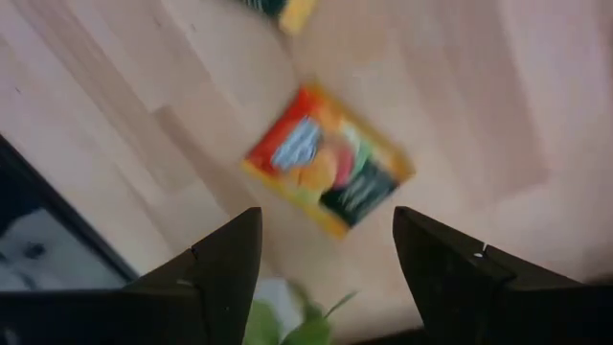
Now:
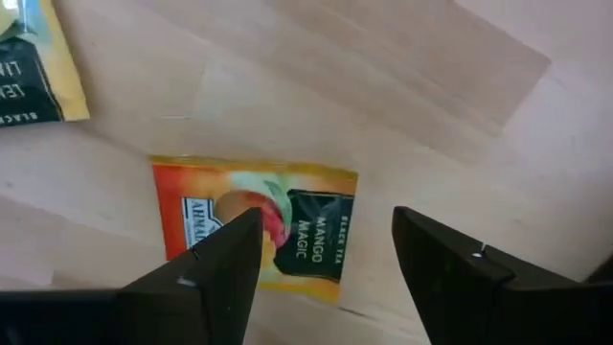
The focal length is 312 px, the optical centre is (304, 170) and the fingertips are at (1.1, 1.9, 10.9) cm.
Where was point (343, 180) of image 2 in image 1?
[402, 172]
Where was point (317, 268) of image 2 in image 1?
[344, 212]
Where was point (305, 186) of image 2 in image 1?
[380, 159]
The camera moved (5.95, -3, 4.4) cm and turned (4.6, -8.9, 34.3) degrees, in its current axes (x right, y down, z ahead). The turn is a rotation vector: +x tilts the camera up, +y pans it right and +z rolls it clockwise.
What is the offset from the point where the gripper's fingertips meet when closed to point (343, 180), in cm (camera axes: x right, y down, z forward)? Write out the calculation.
In image 1: (402, 172)
Lens distortion: small
Corrected for the turn = (402, 172) rotated by (-4.6, 8.9, -34.3) degrees = (445, 123)
Parallax in x = 445 - 343 = 102 px
Pixels from centre = 445 - 304 = 141 px
Depth = (focal length * move right - pixels from centre * move ahead) / parallax = (312 * 5.95 - 141 * 4.4) / 102 = (1856.4 - 620.4) / 102 = 1236 / 102 = 12.1 cm
Right of the camera = (x - centre x) * depth / focal length = (343 - 304) * 12.1 / 312 = 1.5 cm
Down from the camera = (y - centre y) * depth / focal length = (180 - 170) * 12.1 / 312 = 0.4 cm
Offset = (right, down, depth) - fingertips = (1.5, 0.4, 12.1) - (1.1, 1.9, 10.9) = (0.4, -1.5, 1.2) cm
Between the fingers? no
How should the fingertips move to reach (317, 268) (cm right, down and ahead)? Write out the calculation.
In image 1: (344, 212)
Lens distortion: small
Corrected for the turn = (344, 212) rotated by (-4.6, 8.9, -34.3) degrees = (418, 192)
Parallax in x = 418 - 317 = 101 px
Pixels from centre = 418 - 304 = 114 px
Depth = (focal length * move right - pixels from centre * move ahead) / parallax = (312 * 5.95 - 114 * 4.4) / 101 = (1856.4 - 501.6) / 101 = 1354.8 / 101 = 13.4 cm
Right of the camera = (x - centre x) * depth / focal length = (317 - 304) * 13.4 / 312 = 0.6 cm
Down from the camera = (y - centre y) * depth / focal length = (268 - 170) * 13.4 / 312 = 4.2 cm
Offset = (right, down, depth) - fingertips = (0.6, 4.2, 13.4) - (1.1, 1.9, 10.9) = (-0.5, 2.3, 2.5) cm
Between the fingers? no
